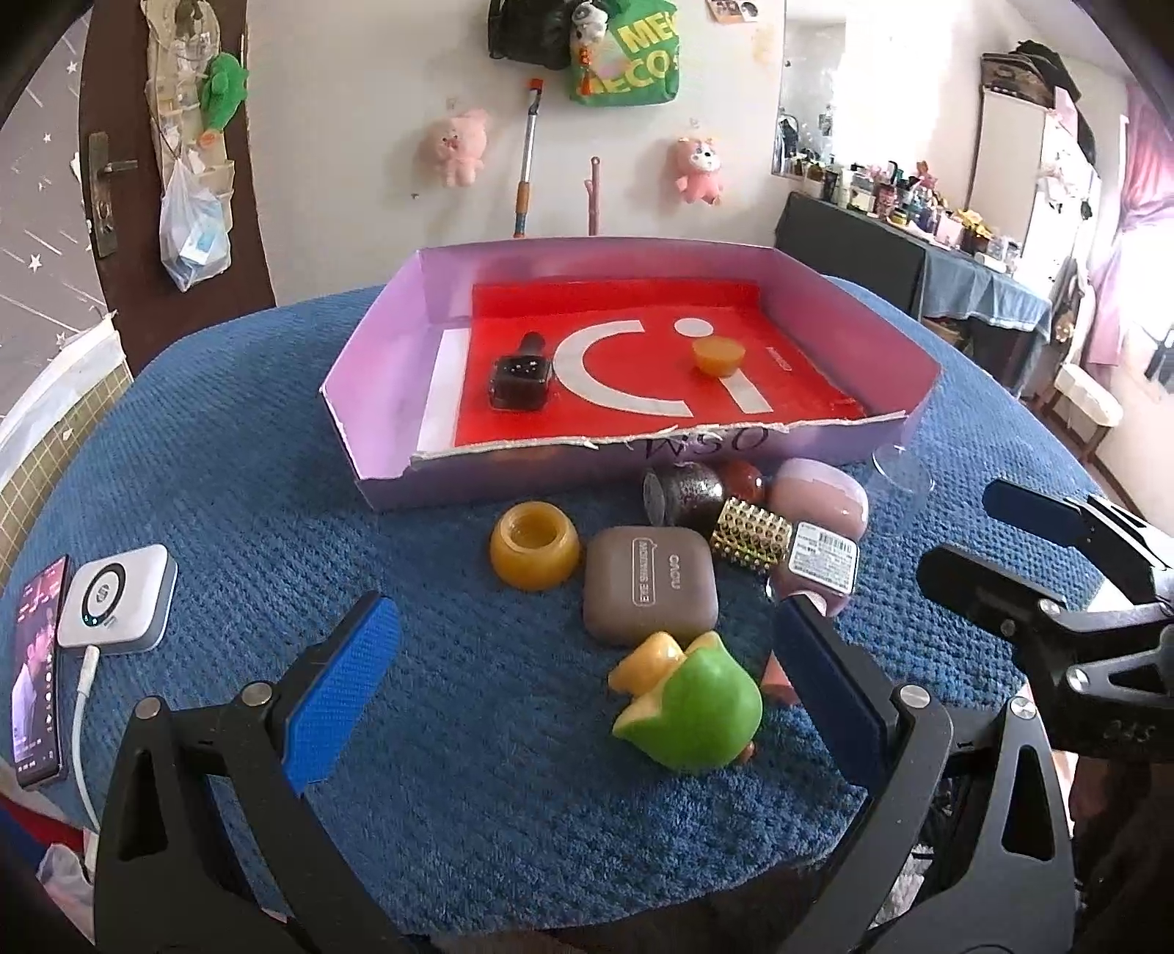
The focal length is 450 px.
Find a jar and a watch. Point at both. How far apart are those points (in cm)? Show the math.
Jar: at (534, 545), depth ≈ 17.8 cm
Watch: at (519, 379), depth ≈ 25.2 cm
Gap across the image ≈ 8.3 cm
Depth gap = 25.2 - 17.8 = 7.4 cm
Straight-line distance = √(gap across the image² + depth gap²) = √(8.3² + 7.4²) = 11.1 cm
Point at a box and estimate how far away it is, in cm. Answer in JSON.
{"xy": [382, 485], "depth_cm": 18.1}
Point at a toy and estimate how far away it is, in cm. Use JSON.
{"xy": [690, 709], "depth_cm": 10.8}
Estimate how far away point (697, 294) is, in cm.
37.1
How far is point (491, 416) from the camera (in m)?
0.257
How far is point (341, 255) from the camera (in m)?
1.188
